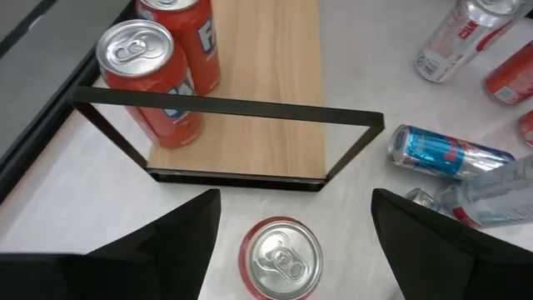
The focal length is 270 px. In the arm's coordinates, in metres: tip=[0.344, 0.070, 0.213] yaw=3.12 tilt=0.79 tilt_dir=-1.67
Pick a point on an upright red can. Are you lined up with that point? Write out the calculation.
Upright red can: at (280, 260)
Spot straight below the gripper: (272, 235)
Error right in the image ≈ 0.004 m
Error up in the image ≈ -0.017 m
Image right, in the arm's axes = (cos(yaw), sin(yaw)) = (cos(3.12), sin(3.12)) = (-1.000, 0.022)
Image up, in the arm's axes = (-sin(yaw), cos(yaw)) = (-0.022, -1.000)
Move = error right · image right + error up · image up = 0.004 · (-1.000, 0.022) + (-0.017) · (-0.022, -1.000) = (-0.004, 0.017) m
Goal = tip + move = (0.344, 0.070) + (-0.004, 0.017) = (0.340, 0.087) m
Distance to move = √((-0.004)² + 0.017²) = 0.017 m
Lined up (within 0.02 m)? 0.017 < 0.02, so yes
